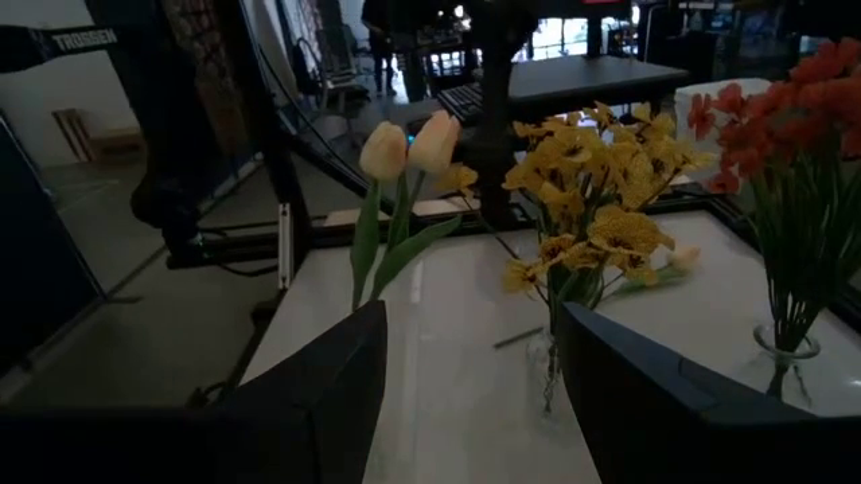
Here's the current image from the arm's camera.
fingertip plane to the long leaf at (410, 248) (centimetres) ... 20.7
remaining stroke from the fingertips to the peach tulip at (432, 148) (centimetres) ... 21.5
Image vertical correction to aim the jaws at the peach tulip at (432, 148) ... up
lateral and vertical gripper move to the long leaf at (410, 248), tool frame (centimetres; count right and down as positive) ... [-2.8, 6.2]
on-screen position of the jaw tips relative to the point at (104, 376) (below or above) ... above
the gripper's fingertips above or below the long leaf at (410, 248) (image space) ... below
